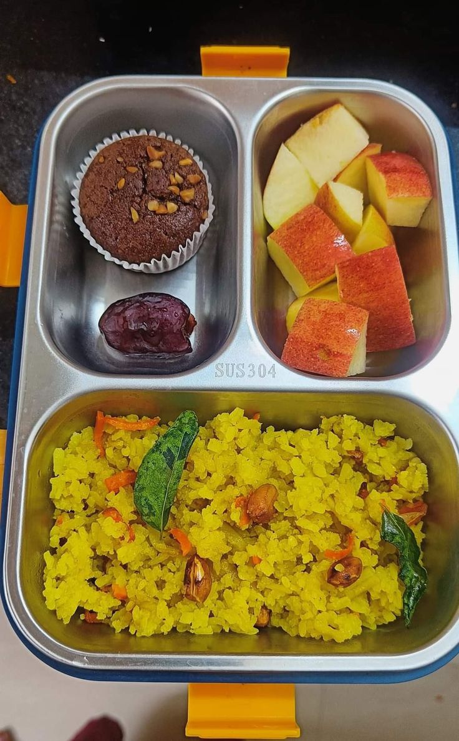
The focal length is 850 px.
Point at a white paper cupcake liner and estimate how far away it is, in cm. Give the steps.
Pixel: (181, 249)
Endpoints: (94, 148), (183, 264)
Apparent size = √((183 - 94)² + (264 - 148)²) = 146 px
Actual size ≈ 5.8 cm
Depth = focal length × actual size / apparent size = 850 × 5.8 / 146 = 33.8 cm
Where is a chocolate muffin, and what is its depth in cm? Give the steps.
Pixel: (143, 198)
Endpoints: (85, 223), (202, 173)
Apparent size = √((202 - 85)² + (223 - 173)²) = 127 px
Actual size ≈ 4.9 cm
Depth = focal length × actual size / apparent size = 850 × 4.9 / 127 = 32.8 cm
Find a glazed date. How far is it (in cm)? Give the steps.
Pixel: (148, 324)
Endpoints: (98, 324), (195, 325)
Apparent size = √((195 - 98)² + (325 - 324)²) = 97 px
Actual size ≈ 3.7 cm
Depth = focal length × actual size / apparent size = 850 × 3.7 / 97 = 32.4 cm
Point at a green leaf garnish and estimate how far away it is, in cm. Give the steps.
Pixel: (163, 471)
Endpoints: (144, 521), (187, 411)
Apparent size = √((187 - 144)² + (521 - 411)²) = 118 px
Actual size ≈ 4.0 cm
Depth = focal length × actual size / apparent size = 850 × 4.0 / 118 = 28.8 cm
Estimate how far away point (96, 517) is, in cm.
30.2
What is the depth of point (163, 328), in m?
0.320
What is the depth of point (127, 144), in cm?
33.2
